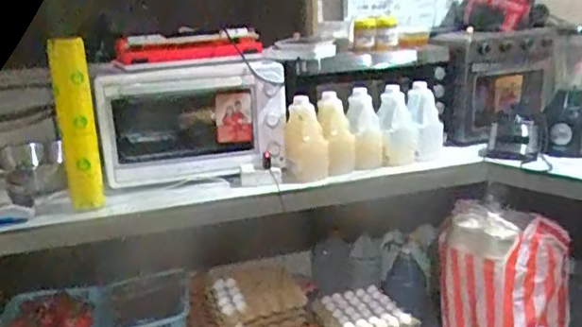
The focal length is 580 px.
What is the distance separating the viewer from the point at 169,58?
1803 mm

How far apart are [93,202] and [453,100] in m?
1.209

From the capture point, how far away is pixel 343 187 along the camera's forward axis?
1.747 m

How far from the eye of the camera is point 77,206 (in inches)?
65.44

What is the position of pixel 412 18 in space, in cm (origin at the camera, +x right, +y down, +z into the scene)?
(40.3, -48.1, 193.1)

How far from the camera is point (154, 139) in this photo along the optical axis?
1.947m

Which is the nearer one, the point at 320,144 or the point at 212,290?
the point at 320,144

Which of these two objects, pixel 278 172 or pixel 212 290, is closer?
pixel 278 172

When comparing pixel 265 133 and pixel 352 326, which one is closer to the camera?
pixel 265 133

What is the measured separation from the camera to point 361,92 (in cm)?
191.0

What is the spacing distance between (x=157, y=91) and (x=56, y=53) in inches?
14.30

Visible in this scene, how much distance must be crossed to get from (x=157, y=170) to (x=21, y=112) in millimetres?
494

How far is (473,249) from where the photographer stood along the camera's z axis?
1.916m

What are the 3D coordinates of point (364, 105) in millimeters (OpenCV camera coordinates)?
(240, -190, 1904)

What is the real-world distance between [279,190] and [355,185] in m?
0.235

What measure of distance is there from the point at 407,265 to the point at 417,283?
0.296 feet

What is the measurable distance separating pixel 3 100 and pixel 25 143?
0.164 metres

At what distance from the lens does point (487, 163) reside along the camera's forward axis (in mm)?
2122

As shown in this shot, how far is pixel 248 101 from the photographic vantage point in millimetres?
1799

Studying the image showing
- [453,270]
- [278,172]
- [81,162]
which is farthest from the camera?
[453,270]

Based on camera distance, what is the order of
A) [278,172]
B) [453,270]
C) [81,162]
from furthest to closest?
[453,270]
[278,172]
[81,162]

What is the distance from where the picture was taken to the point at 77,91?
1569 millimetres

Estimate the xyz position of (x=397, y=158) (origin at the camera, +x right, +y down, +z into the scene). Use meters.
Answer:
(0.361, -0.018, 1.977)
